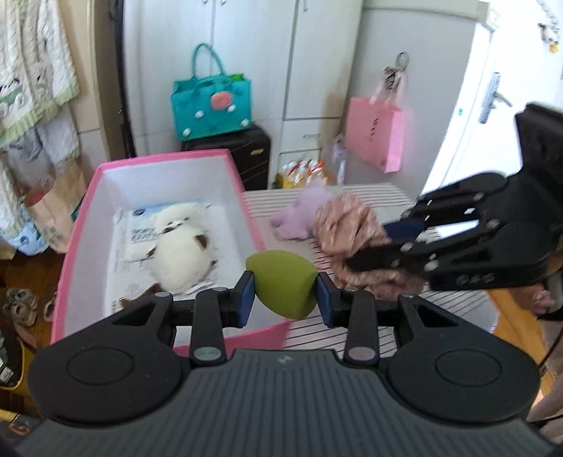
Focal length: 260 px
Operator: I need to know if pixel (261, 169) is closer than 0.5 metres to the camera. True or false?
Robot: False
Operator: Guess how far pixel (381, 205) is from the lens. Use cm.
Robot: Estimated at 51.5 centimetres.
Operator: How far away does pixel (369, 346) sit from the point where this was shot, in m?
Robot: About 0.063 metres from the camera.
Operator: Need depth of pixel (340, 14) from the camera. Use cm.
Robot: 92.7 centimetres from the camera.
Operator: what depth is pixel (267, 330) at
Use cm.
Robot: I'd estimate 18.2 centimetres.
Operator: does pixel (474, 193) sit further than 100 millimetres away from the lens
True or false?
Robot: True
